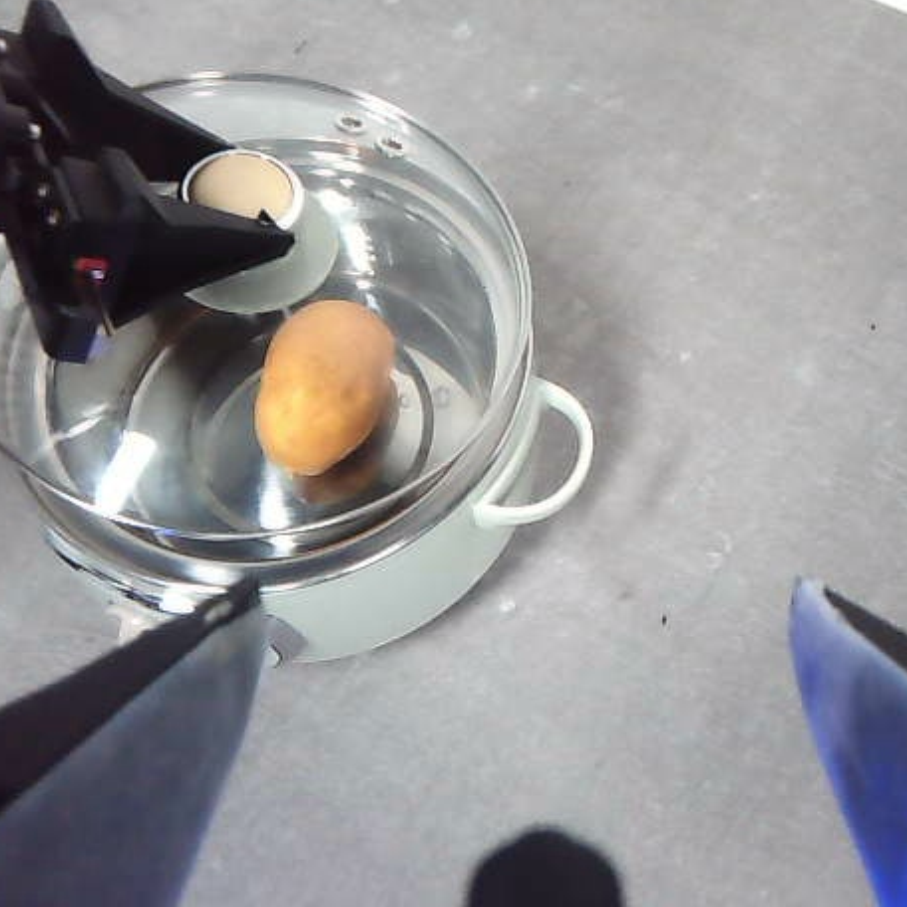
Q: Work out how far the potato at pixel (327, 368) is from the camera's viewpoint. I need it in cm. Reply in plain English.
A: The estimated depth of the potato at pixel (327, 368) from the camera is 42.8 centimeters.
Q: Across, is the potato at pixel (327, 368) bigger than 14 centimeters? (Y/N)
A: N
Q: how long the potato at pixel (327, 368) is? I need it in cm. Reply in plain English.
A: The true length of the potato at pixel (327, 368), not its pixel size, is 8.9 centimeters.
